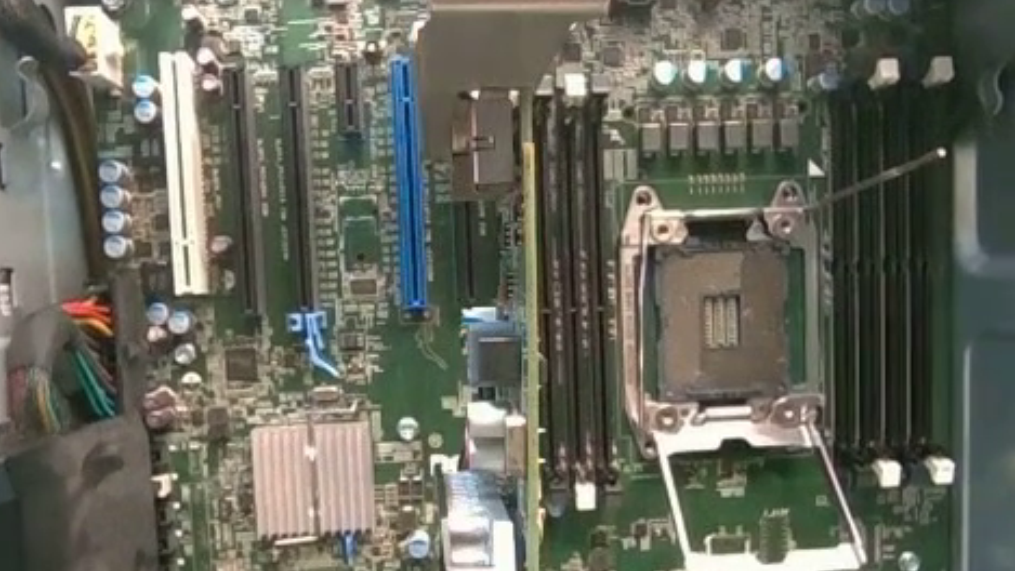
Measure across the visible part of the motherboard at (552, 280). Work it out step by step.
True size ≈ 30.4 cm
Edges: (145, 292), (946, 270)
Size in the image = √((946 - 145)² + (292 - 270)²) = 801 px
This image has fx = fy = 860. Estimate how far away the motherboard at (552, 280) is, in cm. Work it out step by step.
Depth = focal length · true size / size in the image = 860 · 30.4 / 801 = 32.6 cm
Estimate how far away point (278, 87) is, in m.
0.314
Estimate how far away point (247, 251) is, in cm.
31.6
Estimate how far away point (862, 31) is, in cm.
31.8
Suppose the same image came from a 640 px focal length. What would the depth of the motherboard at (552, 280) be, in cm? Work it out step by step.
Depth = focal length · true size / size in the image = 640 · 30.4 / 801 = 24.3 cm
